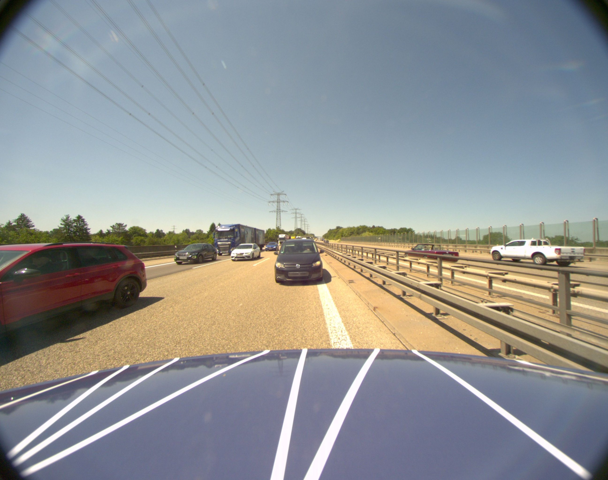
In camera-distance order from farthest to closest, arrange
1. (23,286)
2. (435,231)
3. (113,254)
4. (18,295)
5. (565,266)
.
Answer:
(435,231), (565,266), (113,254), (23,286), (18,295)

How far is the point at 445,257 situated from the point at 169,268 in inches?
663

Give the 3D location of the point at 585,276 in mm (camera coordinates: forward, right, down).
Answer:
(10383, 13648, 1644)

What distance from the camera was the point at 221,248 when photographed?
25.3 meters

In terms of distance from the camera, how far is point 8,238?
2872 inches

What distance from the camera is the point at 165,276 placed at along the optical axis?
1089 centimetres

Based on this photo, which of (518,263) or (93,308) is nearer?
(93,308)

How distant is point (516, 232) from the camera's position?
24192 mm

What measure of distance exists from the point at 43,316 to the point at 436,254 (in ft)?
49.5

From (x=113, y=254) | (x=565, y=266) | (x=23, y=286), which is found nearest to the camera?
(x=23, y=286)

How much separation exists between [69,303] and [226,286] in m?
4.52

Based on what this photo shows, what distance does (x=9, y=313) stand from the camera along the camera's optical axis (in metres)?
3.18

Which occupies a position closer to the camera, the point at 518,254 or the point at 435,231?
the point at 518,254

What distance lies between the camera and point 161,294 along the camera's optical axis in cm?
721

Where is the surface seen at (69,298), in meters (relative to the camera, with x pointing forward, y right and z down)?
(3.97, -4.39, 1.03)

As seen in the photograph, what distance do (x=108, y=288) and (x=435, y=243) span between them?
1776 inches

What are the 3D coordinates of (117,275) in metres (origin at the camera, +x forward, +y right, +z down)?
(5.07, -4.45, 0.80)

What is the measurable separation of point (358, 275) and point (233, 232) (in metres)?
20.0

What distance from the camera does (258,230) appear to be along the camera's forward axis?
124ft

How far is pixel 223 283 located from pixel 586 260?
19663mm

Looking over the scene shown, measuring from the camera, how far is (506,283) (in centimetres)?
508

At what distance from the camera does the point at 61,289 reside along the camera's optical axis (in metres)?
3.86

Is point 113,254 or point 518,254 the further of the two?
point 518,254
